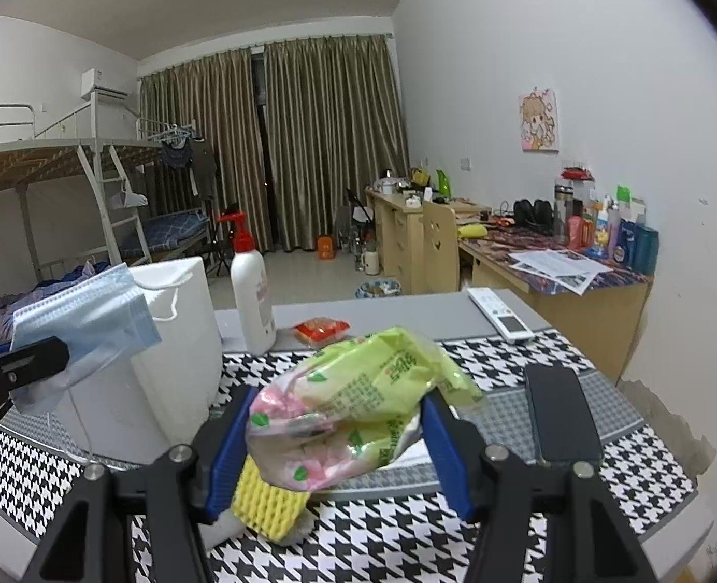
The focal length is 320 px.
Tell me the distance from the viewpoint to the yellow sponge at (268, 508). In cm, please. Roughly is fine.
17 centimetres.
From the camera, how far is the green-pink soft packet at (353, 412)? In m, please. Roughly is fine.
The green-pink soft packet at (353, 412) sits about 0.10 metres away.
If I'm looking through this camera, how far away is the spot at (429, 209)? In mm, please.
I'd say 1245 millimetres.
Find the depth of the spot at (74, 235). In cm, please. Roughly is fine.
The spot at (74, 235) sits about 206 centimetres away.
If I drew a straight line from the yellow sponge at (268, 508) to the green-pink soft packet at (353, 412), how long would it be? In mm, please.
Just about 138 millimetres.
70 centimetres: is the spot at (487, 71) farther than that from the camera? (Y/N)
Y
